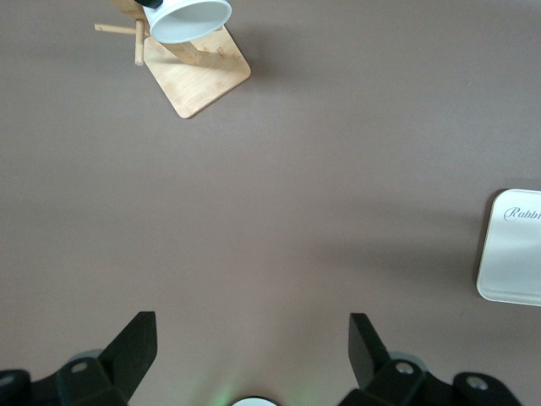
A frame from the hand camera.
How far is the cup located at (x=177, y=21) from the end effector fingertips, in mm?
Approximately 364mm.
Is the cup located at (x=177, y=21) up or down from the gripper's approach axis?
Up.
